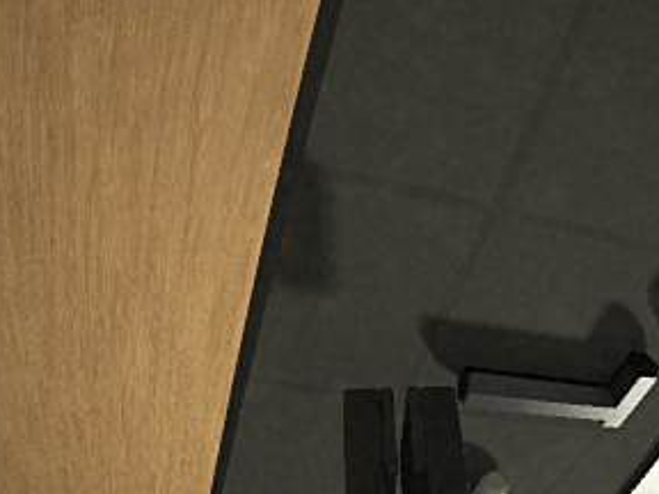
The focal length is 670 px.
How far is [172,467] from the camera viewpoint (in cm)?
134.2

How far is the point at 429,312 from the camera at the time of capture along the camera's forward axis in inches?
4.68

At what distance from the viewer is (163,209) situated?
2.987 ft

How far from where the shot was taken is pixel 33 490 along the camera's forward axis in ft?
4.791

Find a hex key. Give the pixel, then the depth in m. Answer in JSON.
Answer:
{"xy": [561, 392], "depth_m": 0.125}

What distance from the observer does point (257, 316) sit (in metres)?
0.122

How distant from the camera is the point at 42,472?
139.6cm
